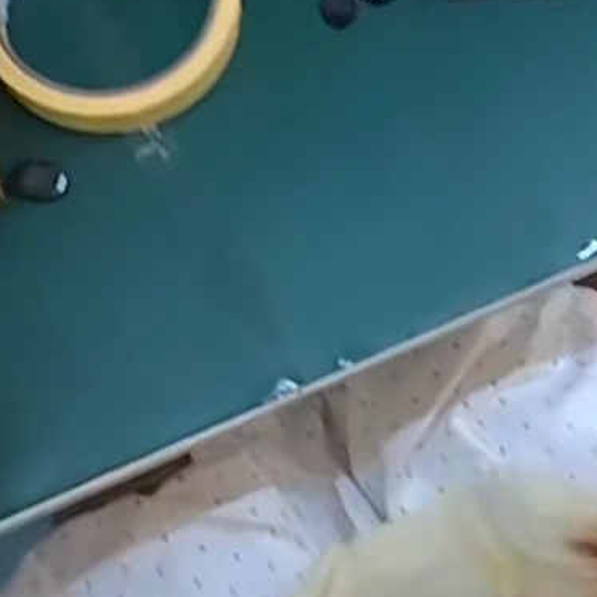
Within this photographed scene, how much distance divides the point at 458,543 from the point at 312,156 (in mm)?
200

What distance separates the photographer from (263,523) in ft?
1.450

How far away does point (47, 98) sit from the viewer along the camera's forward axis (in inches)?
12.79

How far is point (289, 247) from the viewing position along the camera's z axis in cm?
34.2

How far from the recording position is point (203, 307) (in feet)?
1.113

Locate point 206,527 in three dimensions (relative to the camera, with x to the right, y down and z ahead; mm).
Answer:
(-41, 101, 438)

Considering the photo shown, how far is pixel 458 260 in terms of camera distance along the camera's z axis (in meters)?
0.344

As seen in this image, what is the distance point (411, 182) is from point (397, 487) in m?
0.181

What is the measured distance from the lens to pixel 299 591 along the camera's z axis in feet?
1.462

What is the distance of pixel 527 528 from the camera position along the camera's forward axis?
1.468 ft

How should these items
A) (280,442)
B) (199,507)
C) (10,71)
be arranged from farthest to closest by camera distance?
1. (280,442)
2. (199,507)
3. (10,71)

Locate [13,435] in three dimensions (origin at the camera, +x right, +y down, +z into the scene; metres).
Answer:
(-0.103, 0.049, 0.352)

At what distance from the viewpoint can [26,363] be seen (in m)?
0.347

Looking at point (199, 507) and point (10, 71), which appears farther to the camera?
point (199, 507)

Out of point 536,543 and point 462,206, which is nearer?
point 462,206

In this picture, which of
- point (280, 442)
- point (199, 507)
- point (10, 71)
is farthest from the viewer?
point (280, 442)

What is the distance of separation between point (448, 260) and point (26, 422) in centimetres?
16.2

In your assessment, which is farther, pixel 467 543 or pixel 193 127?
pixel 467 543

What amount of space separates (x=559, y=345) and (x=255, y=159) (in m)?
0.198

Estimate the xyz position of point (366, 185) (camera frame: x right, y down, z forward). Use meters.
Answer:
(0.024, -0.041, 0.348)

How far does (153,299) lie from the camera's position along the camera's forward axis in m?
0.341

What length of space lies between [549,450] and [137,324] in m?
0.213

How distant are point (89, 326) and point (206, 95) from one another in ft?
0.302
